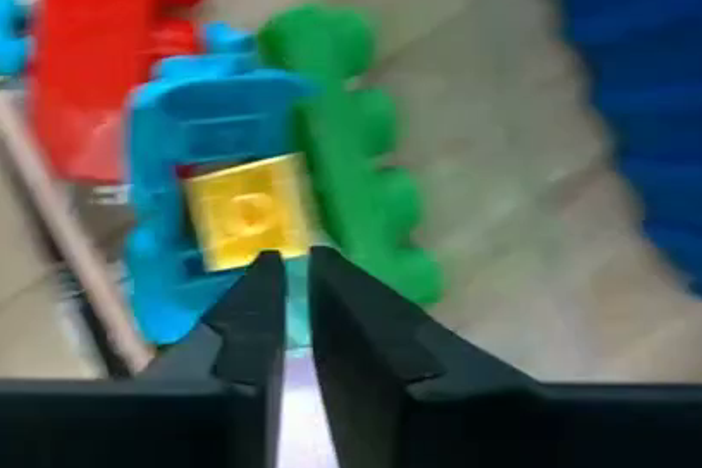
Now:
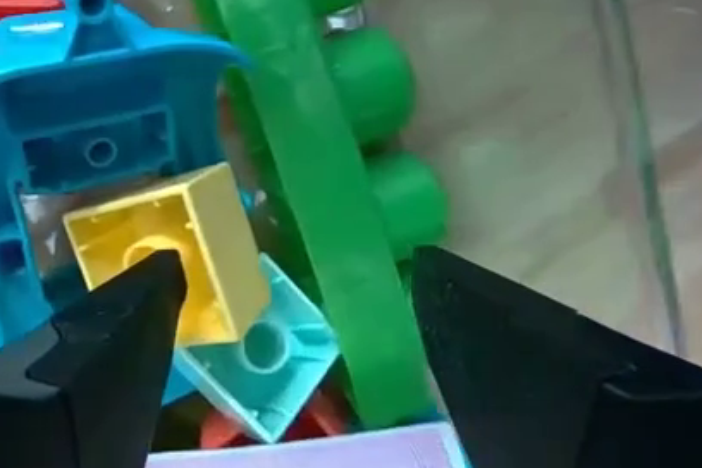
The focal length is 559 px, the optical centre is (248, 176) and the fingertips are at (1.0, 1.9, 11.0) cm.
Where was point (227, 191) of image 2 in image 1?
[297, 169]
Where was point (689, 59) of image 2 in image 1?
[569, 125]
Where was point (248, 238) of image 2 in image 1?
[307, 201]
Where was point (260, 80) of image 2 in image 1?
[315, 109]
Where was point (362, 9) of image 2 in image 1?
[367, 79]
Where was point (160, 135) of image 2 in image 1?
[257, 133]
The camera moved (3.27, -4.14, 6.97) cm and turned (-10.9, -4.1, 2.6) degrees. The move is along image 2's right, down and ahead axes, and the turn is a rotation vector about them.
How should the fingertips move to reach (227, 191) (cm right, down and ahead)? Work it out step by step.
Match in image 1: (297, 169)
Lens distortion: small
Without the rotation = (297, 169) rotated by (10.9, 4.1, -2.6) degrees = (336, 57)
Shift in y = 57 - 191 = -134 px
Pixels from centre = 57 - 176 = -119 px
Depth = (focal length * move down - pixels from centre * move ahead) / shift = (559 * (-4.14) - (-119) * 6.97) / (-134) = (-2314.26 - (-829.43)) / (-134) = -1484.83 / (-134) = 11.1 cm
Right of the camera = (x - centre x) * depth / focal length = (227 - 248) * 11.1 / 559 = -0.4 cm
Down from the camera = (y - centre y) * depth / focal length = (191 - 176) * 11.1 / 559 = 0.3 cm
From the fingertips = (right, down, depth) - fingertips = (-0.4, 0.3, 11.1) - (1.0, 1.9, 11.0) = (-1.4, -1.6, 0.1) cm
Between the fingers? maybe
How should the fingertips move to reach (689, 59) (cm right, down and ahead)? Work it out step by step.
Match in image 1: (569, 125)
Lens distortion: small
Without the rotation = (569, 125) rotated by (10.9, 4.1, -2.6) degrees = (634, -8)
Shift in y = -8 - 59 = -67 px
Pixels from centre = -8 - 176 = -184 px
Depth = (focal length * move down - pixels from centre * move ahead) / shift = (559 * (-4.14) - (-184) * 6.97) / (-67) = (-2314.26 - (-1282.48)) / (-67) = -1031.78 / (-67) = 15.4 cm
Right of the camera: about 12.3 cm
Down from the camera: about -3.3 cm
From the fingertips = (right, down, depth) - fingertips = (12.3, -3.3, 15.4) - (1.0, 1.9, 11.0) = (11.3, -5.2, 4.4) cm
Between the fingers? no
